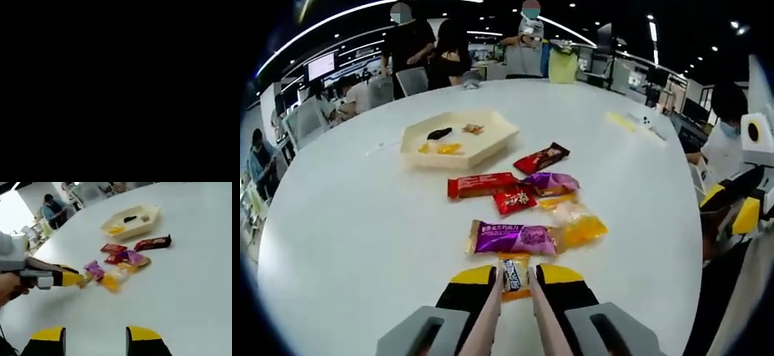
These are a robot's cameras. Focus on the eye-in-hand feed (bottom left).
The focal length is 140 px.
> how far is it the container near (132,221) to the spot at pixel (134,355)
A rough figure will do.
46 cm.
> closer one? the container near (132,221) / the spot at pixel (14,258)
The spot at pixel (14,258).
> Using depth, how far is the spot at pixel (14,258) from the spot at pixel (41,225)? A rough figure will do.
414 cm.
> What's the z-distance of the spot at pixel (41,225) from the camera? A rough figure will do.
355 cm.
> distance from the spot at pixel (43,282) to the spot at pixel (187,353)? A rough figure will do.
26 cm.
